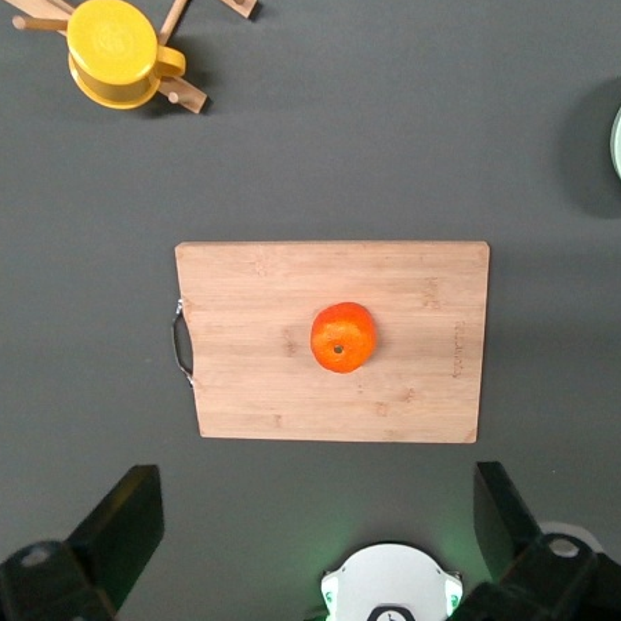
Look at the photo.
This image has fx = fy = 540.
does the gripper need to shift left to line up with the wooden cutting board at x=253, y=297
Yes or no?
Yes.
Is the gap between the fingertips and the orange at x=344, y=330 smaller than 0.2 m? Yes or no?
No.
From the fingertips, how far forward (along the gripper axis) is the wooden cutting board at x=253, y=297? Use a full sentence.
Counting only the direction the gripper points, the wooden cutting board at x=253, y=297 is ahead of the jaw tips by 42 cm.
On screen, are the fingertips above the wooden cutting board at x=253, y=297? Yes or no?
No.
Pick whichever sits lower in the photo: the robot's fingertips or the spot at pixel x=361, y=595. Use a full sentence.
The spot at pixel x=361, y=595 is lower in the photo.
